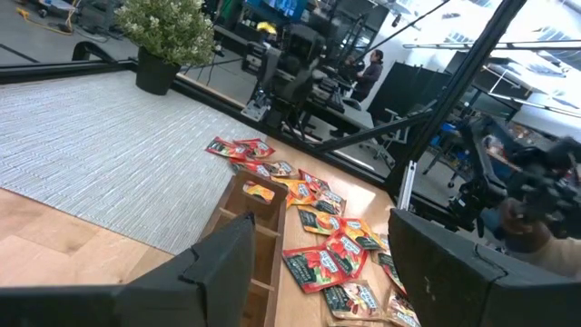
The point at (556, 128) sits 3.94 metres from the camera.
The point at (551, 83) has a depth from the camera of 4.00 metres.
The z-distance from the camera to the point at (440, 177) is 3.95 metres.
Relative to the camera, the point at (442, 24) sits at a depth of 4.12 metres.
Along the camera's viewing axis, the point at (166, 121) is 0.54 metres out.
